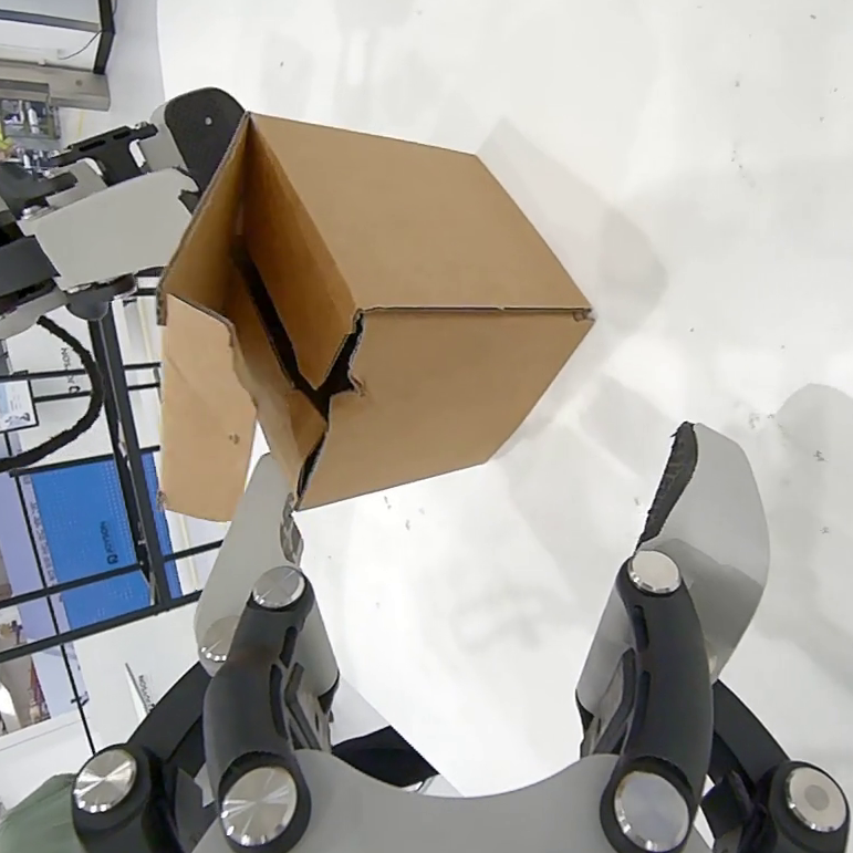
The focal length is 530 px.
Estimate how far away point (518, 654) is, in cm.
22.4
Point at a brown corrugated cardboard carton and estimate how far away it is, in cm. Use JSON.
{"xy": [364, 294], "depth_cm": 11.6}
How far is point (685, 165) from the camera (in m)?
0.131
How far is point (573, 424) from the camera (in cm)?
17.7
